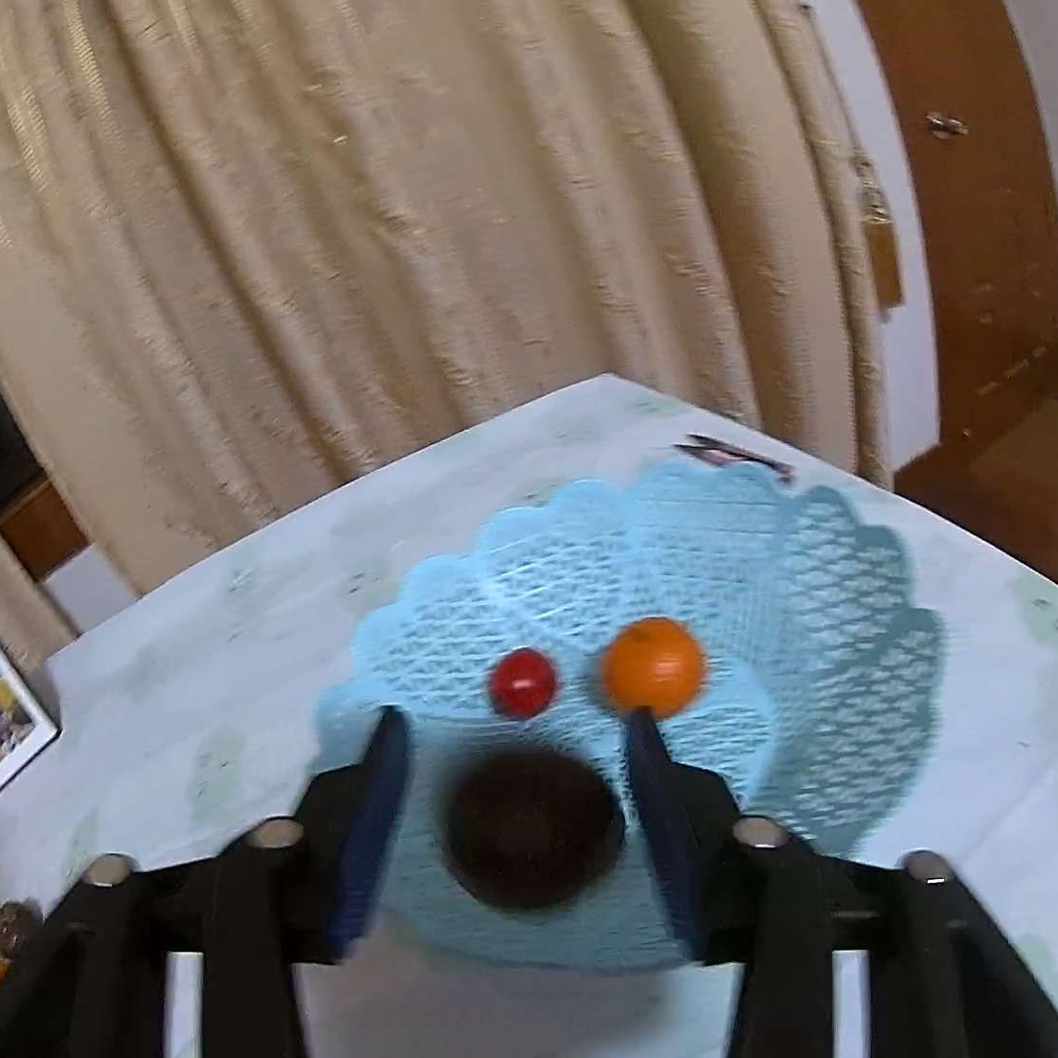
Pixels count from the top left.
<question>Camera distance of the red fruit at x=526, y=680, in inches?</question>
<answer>The red fruit at x=526, y=680 sits about 9.1in away.</answer>
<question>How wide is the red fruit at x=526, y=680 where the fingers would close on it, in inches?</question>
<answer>I'd estimate 1.2in.</answer>
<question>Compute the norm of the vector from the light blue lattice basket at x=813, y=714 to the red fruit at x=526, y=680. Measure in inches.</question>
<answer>4.4in</answer>
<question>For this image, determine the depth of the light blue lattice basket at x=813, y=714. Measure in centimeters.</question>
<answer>18.1cm or so.</answer>
